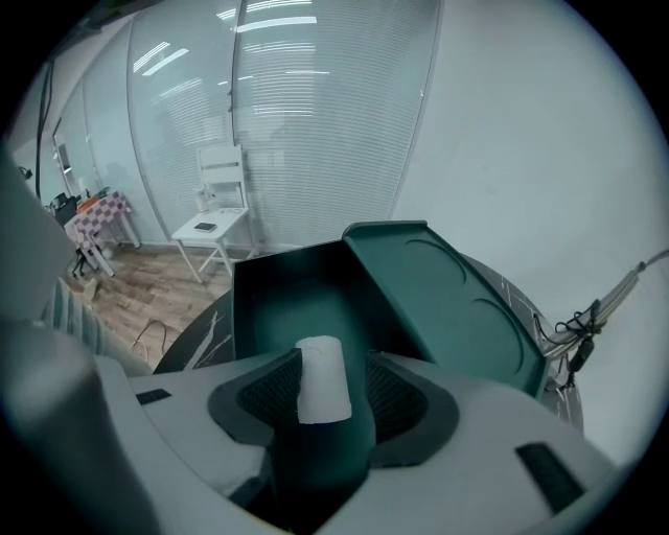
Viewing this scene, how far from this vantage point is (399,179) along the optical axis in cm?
94.1

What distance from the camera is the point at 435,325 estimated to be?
11.3 centimetres

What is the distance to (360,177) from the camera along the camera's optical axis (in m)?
0.94

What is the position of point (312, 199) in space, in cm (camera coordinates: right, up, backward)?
(-15.7, 48.6, -102.5)

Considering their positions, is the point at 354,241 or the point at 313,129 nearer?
the point at 354,241

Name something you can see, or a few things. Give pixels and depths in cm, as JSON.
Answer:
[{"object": "lid", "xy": [438, 304], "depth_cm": 12.7}, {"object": "open green box", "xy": [287, 265], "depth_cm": 17.1}]

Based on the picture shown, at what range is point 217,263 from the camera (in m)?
1.06

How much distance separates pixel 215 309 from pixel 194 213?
51.91 inches

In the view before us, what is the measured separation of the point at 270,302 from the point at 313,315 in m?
0.05

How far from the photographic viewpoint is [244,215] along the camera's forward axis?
2.962 ft

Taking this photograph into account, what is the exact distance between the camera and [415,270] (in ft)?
0.50

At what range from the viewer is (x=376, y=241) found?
174mm

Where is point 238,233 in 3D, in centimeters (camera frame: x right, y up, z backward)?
(-75.9, 28.4, -111.7)

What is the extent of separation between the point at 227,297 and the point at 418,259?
23.2 cm

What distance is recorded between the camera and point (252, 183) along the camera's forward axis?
90.3 cm

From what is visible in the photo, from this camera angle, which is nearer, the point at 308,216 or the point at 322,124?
the point at 322,124

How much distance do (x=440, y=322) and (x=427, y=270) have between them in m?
0.06

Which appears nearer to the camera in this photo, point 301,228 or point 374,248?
point 374,248
